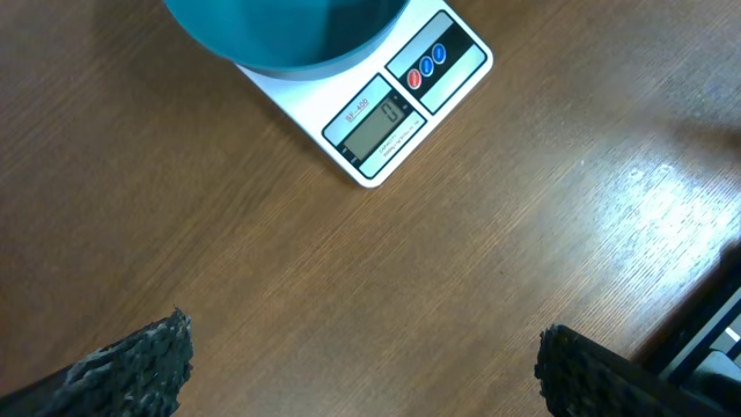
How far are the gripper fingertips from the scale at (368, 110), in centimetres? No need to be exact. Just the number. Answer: 23
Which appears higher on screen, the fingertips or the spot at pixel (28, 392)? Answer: the fingertips
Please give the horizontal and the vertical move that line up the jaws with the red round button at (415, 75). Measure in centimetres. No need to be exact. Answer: right 4, then up 4
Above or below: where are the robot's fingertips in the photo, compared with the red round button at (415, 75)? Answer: below
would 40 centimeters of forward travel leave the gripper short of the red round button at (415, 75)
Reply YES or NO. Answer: NO
